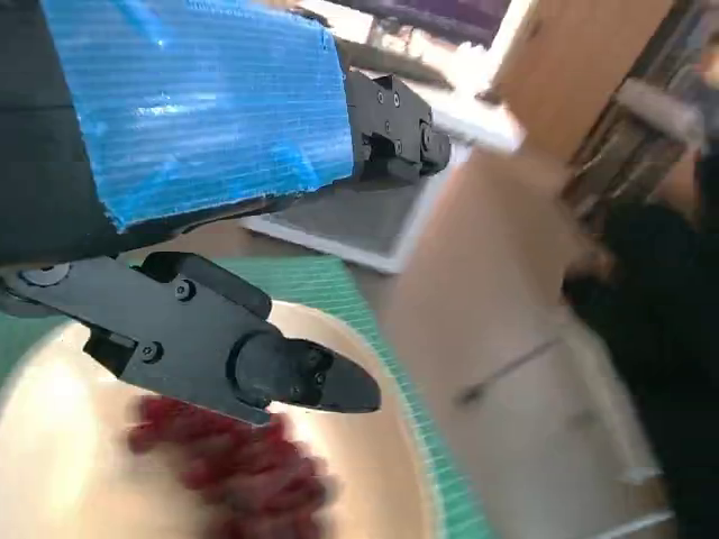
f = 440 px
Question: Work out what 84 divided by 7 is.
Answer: It is 12.

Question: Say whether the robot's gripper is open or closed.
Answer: The gripper is open.

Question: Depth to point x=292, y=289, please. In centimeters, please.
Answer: 45.3

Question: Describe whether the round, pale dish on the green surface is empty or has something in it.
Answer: It has something dark red in it.

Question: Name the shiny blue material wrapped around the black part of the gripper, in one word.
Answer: Tape

